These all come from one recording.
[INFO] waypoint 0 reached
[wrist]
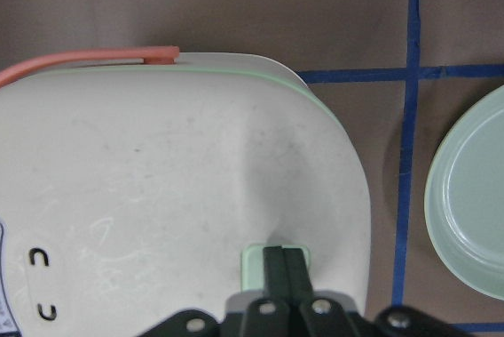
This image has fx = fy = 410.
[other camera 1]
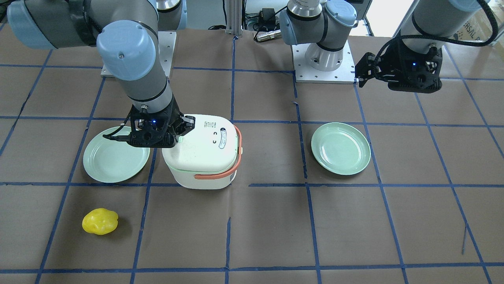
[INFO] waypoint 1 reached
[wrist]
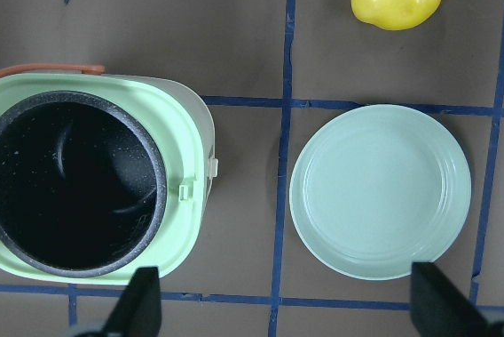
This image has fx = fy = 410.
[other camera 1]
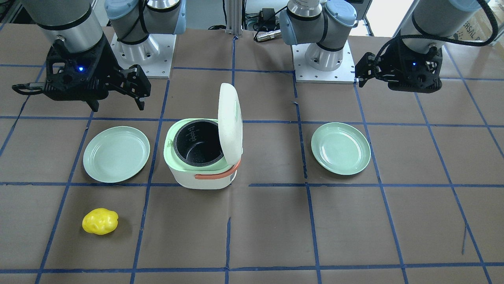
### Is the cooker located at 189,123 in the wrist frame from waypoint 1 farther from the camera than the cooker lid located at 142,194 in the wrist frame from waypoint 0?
Yes

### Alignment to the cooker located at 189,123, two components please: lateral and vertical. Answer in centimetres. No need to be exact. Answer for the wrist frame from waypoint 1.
Left by 6 cm and up by 4 cm

